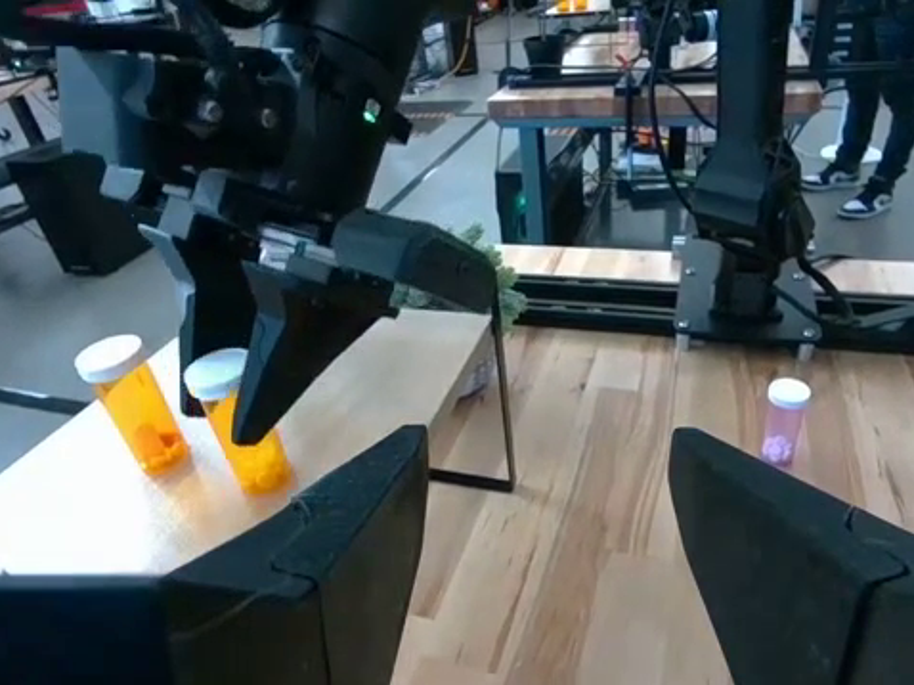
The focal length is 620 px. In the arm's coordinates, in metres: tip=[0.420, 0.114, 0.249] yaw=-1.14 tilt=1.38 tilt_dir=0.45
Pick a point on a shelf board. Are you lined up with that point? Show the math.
Shelf board: pixel (62, 508)
Going straight down, the gripper lands: below the image
Offset right in the image ≈ -0.222 m
Offset up in the image ≈ 0.114 m
Image right, in the arm's axes = (cos(yaw), sin(yaw)) = (cos(-1.14), sin(-1.14)) = (0.418, -0.909)
Image up, in the arm's axes = (-sin(yaw), cos(yaw)) = (0.909, 0.418)
Move = offset right × image right + offset up × image up = -0.222 × (0.418, -0.909) + 0.114 × (0.909, 0.418) = (0.011, 0.249) m
Goal = tip + move = (0.420, 0.114) + (0.011, 0.249) = (0.431, 0.363) m
Length of the move = √(0.011² + 0.249²) = 0.249 m
Lined up (within 0.02 m)? 0.249 ≥ 0.02, so no
